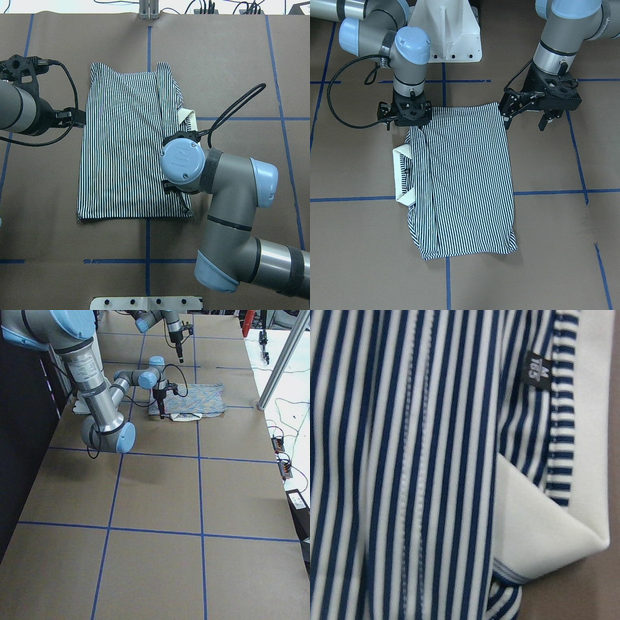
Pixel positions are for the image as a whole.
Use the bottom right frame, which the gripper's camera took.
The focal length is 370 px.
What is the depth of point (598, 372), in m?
0.167
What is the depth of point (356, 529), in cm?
14.3
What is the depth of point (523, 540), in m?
0.148
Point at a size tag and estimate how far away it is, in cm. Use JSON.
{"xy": [536, 367], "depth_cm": 15.7}
